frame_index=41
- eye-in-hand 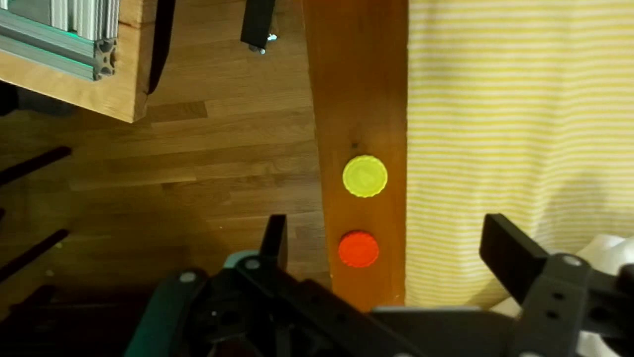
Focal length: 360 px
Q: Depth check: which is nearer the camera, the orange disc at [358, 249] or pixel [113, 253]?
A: the orange disc at [358, 249]
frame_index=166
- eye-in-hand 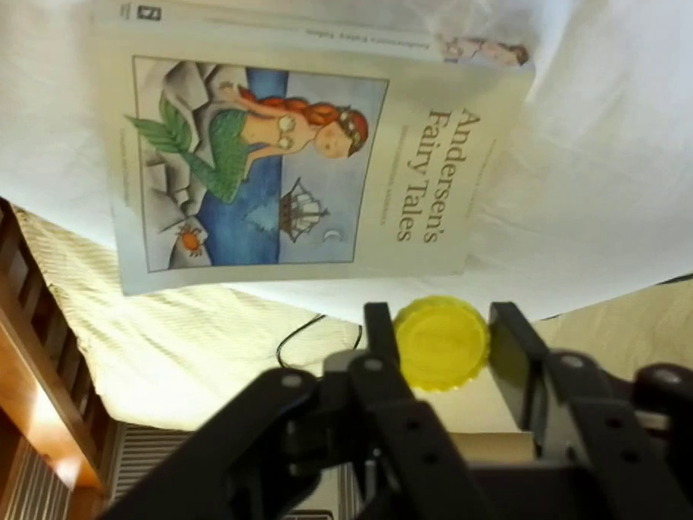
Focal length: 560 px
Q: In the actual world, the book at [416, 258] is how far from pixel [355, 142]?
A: 8.8 cm
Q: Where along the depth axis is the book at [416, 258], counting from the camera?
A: 33.5 cm
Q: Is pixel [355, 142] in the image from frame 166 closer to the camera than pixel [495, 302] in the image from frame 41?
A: yes
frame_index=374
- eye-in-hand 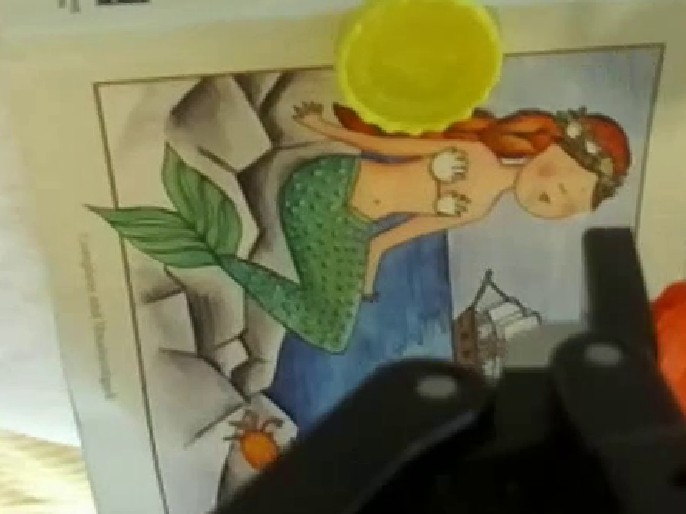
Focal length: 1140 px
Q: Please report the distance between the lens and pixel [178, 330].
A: 25.1 cm
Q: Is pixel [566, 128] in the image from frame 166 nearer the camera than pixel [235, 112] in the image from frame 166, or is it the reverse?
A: pixel [235, 112] in the image from frame 166
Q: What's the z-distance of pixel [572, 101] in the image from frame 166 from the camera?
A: 30.9 cm
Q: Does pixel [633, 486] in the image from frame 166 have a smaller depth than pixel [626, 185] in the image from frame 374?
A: yes
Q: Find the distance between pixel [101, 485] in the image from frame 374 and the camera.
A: 25.7 cm
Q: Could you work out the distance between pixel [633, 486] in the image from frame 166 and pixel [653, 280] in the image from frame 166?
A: 42.4 cm
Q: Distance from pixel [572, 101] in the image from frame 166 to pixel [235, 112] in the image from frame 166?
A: 18.5 cm
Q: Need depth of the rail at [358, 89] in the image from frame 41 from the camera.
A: 24.0 cm
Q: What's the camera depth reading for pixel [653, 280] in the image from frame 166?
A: 45.0 cm
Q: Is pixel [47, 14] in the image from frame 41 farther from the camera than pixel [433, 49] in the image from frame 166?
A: yes
